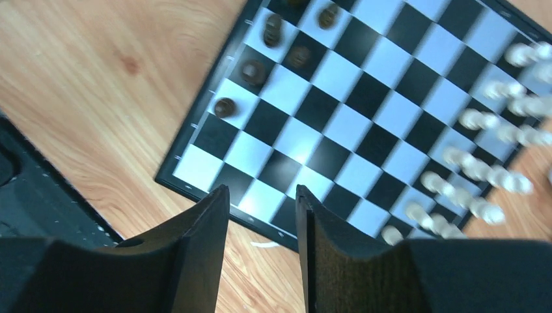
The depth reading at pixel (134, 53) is 23.8 centimeters.
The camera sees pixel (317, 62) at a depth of 23.1 centimeters.
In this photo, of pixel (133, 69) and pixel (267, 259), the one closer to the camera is pixel (133, 69).
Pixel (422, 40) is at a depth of 23.2 centimeters.
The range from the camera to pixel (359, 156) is 25.0 centimeters.
